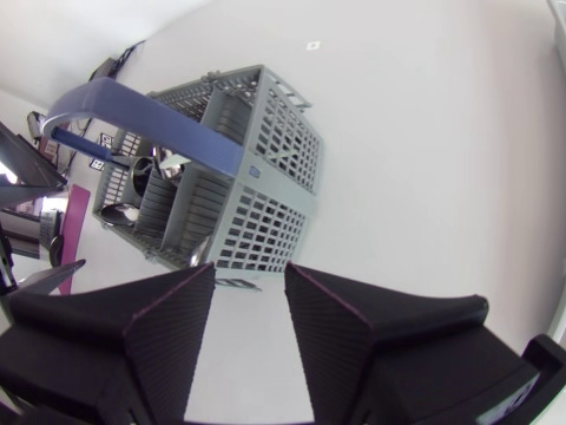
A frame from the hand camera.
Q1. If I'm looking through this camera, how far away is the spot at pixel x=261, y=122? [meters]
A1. 0.167 m

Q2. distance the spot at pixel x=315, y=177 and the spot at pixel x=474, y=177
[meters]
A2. 0.148 m

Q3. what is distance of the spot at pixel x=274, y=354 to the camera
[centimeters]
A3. 23.7 cm

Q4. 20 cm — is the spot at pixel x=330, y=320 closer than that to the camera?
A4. Yes

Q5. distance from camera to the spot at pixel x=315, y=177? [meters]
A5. 0.248 m

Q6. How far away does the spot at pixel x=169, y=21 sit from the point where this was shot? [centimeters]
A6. 60.6 cm

